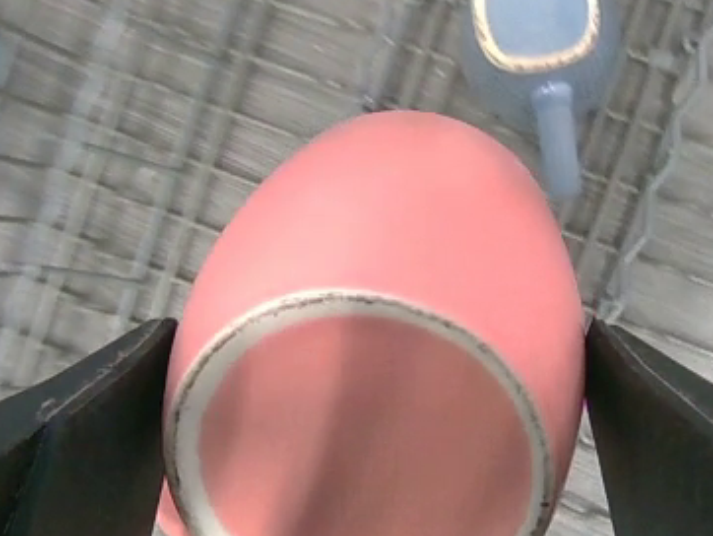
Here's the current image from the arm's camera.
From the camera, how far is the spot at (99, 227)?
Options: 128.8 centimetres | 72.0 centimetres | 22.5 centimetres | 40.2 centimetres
40.2 centimetres
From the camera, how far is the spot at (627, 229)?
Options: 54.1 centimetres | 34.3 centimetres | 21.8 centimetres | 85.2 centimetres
34.3 centimetres
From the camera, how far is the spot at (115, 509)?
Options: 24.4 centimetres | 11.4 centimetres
11.4 centimetres
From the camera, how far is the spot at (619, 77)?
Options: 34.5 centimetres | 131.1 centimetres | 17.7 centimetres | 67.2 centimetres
34.5 centimetres
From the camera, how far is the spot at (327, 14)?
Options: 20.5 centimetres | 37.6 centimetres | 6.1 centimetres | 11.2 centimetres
37.6 centimetres
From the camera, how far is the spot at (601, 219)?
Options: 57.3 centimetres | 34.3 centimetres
34.3 centimetres
